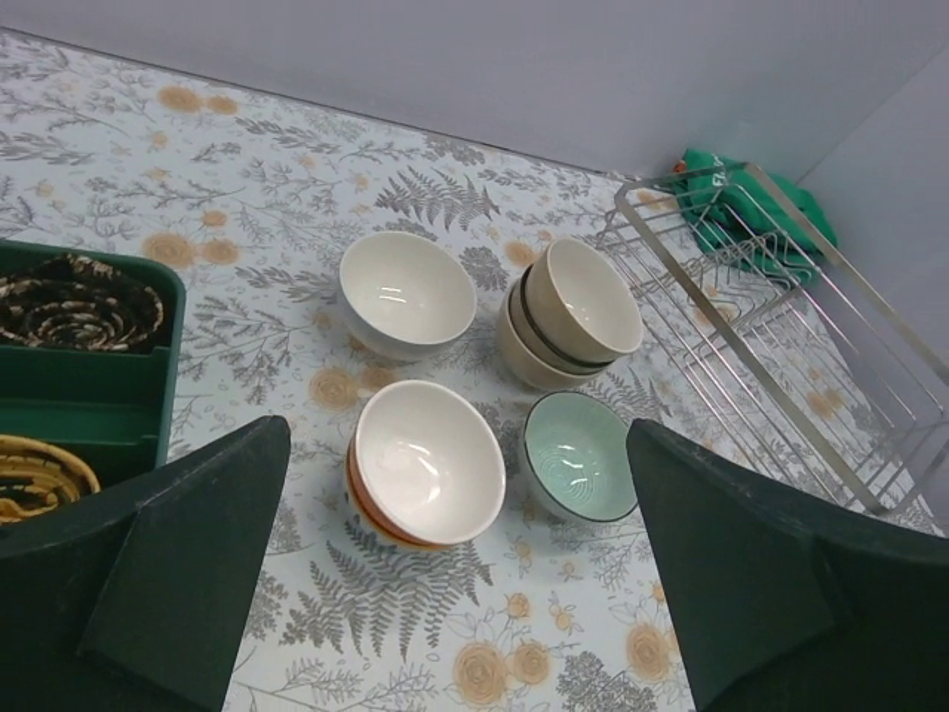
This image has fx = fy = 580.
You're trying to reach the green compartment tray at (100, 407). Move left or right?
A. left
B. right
A.
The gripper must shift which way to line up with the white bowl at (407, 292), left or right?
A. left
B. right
A.
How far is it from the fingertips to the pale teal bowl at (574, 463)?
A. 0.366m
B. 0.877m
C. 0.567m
A.
